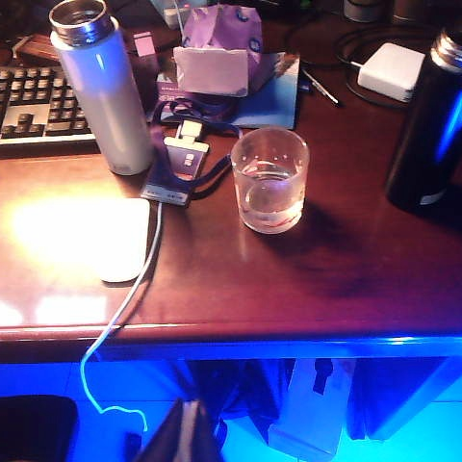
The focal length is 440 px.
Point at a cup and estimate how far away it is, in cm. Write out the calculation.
Pixel: (269, 156)
Edge pixels: (269, 127), (269, 233)
Size in pixels = 233 − 127 = 106 px
Physical size ≈ 11.5 cm
Distance from the camera = focal length × physical size / size in pixels = 440 × 11.5 / 106 = 47.7 cm
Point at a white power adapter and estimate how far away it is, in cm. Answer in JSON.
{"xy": [389, 72], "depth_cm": 59.8}
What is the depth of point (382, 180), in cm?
52.7
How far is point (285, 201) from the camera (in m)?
0.454
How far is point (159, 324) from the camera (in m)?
0.444
